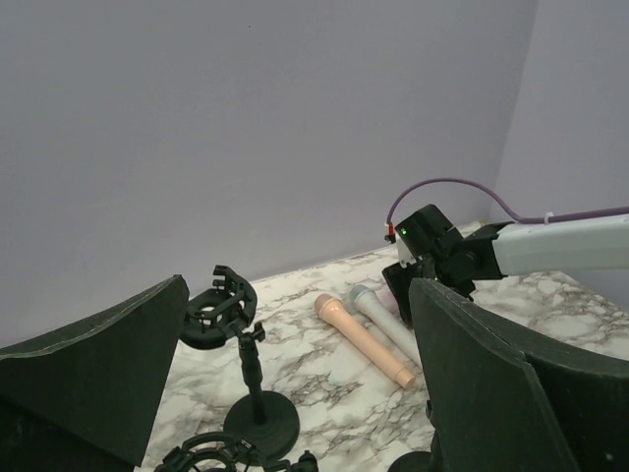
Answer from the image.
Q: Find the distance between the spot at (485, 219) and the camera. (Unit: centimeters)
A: It's roughly 107.3cm from the lens.
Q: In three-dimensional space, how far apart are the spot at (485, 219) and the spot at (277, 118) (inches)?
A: It's about 26.6in.
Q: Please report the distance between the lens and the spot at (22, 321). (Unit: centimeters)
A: The spot at (22, 321) sits about 69.3cm away.
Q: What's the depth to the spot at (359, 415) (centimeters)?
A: Depth: 56.9cm.
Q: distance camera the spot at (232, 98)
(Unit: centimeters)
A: 65.4cm.
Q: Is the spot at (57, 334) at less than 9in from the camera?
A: yes
